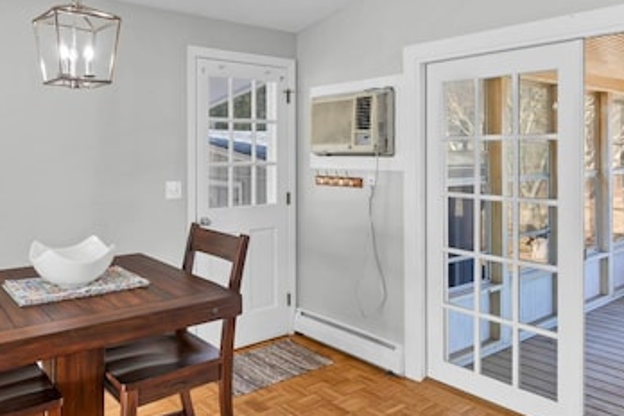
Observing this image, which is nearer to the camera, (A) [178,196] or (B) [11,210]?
(B) [11,210]

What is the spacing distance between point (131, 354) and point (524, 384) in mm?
1989

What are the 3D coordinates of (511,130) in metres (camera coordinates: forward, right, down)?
(2.82, 1.00, -0.41)

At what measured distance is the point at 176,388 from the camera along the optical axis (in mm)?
1986

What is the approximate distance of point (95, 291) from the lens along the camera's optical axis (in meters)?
1.95

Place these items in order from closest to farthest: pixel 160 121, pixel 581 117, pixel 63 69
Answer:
pixel 63 69 < pixel 581 117 < pixel 160 121

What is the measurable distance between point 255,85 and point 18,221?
1730 mm

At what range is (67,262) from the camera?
1917 mm

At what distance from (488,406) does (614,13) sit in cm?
202

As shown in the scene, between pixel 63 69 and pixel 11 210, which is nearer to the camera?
pixel 63 69

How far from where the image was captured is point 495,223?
9.71ft

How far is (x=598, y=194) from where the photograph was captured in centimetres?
541

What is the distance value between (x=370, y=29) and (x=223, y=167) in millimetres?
1278

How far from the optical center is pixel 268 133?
3.77 m

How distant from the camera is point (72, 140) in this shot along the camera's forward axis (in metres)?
2.82

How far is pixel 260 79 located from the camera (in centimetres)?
366

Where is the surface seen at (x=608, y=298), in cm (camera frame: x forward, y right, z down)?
(537, 268, 79)

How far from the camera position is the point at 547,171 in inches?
107

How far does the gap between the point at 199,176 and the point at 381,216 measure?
1.15 metres

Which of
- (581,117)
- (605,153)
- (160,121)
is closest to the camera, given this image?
(581,117)

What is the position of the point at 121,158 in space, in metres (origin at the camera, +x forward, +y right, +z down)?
(3.02, -1.10, -0.28)

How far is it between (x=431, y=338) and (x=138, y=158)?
6.49 ft

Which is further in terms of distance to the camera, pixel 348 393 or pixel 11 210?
pixel 348 393
